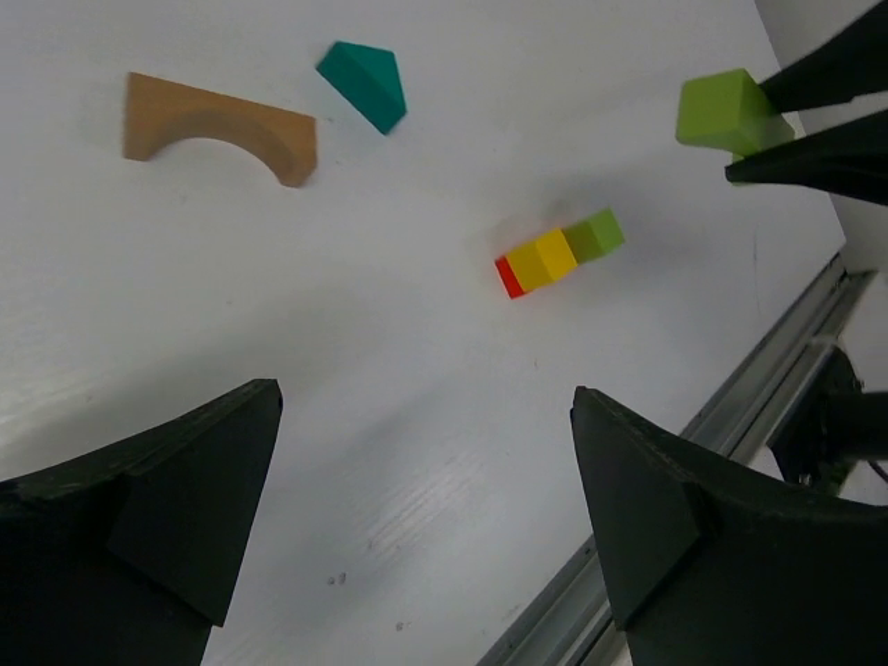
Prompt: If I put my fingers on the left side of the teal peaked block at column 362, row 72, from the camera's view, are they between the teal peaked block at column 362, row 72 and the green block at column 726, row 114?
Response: no

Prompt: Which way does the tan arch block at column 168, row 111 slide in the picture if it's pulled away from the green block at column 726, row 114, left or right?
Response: left

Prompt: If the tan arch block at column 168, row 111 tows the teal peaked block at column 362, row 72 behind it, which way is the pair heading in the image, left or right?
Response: left

